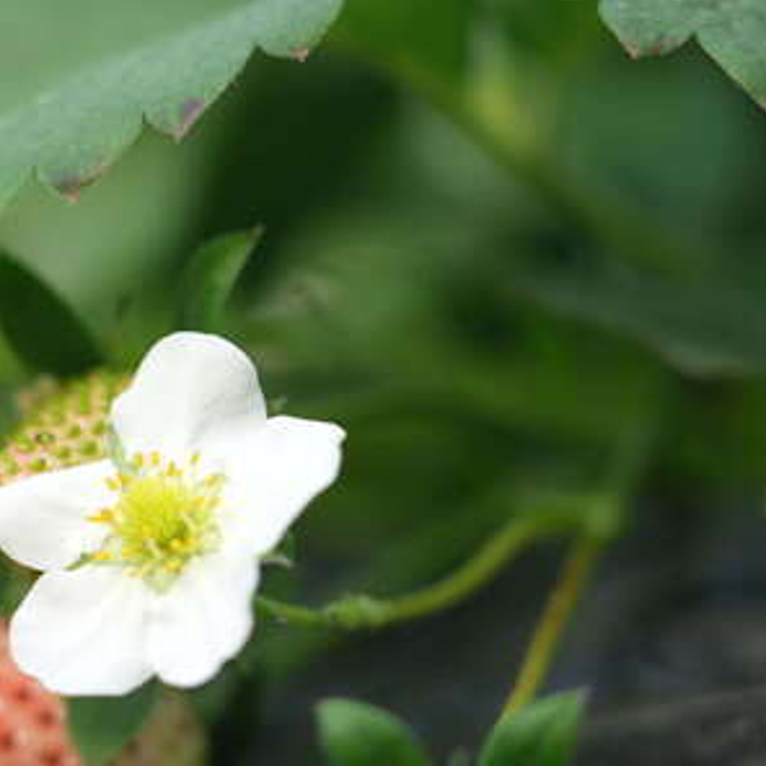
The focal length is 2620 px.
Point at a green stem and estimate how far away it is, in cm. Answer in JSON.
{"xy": [417, 599], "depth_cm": 20.4}
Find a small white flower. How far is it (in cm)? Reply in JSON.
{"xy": [159, 526], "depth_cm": 18.5}
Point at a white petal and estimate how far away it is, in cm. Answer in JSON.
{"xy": [190, 397], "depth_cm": 18.7}
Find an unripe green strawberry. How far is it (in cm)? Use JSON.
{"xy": [60, 428], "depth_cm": 20.1}
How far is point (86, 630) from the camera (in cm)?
18.2
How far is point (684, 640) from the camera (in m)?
0.229
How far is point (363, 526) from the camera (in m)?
0.273
